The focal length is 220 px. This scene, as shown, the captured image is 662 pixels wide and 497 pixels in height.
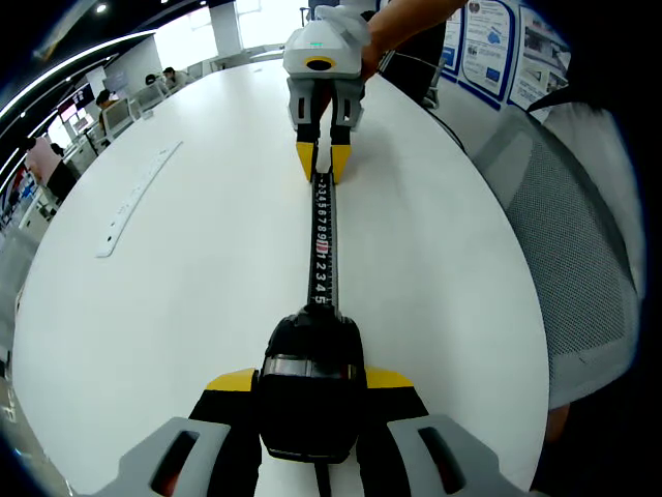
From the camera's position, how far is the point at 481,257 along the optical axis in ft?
0.65

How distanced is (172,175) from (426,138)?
1.496 ft

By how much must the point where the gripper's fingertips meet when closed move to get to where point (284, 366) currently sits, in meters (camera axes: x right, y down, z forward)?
(-0.017, -0.016, -0.033)

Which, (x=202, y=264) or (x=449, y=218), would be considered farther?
(x=449, y=218)

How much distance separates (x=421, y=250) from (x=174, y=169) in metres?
0.39

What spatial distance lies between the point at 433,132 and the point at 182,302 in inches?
19.94

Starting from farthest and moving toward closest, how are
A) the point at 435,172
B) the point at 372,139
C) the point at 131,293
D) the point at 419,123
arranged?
the point at 419,123 > the point at 372,139 > the point at 435,172 > the point at 131,293

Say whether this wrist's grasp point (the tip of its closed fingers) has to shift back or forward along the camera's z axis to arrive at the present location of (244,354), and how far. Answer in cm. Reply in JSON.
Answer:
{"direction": "forward", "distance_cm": 4.0}

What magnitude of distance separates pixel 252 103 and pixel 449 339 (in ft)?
2.05

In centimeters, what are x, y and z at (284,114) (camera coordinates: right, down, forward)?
(-7.0, -30.5, 37.7)

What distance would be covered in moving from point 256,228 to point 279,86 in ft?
2.02

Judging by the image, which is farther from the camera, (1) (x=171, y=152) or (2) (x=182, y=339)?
(1) (x=171, y=152)

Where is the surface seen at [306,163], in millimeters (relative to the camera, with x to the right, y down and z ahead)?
(-14, -112, 231)

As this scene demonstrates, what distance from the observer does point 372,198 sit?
0.778 feet

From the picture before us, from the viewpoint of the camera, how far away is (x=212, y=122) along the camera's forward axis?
15.36 inches

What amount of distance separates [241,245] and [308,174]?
4.37 inches

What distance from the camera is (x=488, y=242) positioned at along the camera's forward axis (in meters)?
0.21

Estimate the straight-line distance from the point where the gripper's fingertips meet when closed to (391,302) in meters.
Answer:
0.09

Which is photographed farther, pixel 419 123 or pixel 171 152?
pixel 419 123

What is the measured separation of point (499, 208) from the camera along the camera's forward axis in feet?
0.78

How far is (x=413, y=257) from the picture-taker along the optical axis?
197mm

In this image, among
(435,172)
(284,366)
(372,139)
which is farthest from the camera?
(372,139)

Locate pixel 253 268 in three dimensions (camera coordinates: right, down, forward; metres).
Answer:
(-0.059, 0.006, 0.194)

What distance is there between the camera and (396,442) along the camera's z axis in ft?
0.16

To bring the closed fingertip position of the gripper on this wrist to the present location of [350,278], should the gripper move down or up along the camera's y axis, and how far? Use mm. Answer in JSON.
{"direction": "up", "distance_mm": 45}

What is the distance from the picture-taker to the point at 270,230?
0.21 metres

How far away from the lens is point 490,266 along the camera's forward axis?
191 millimetres
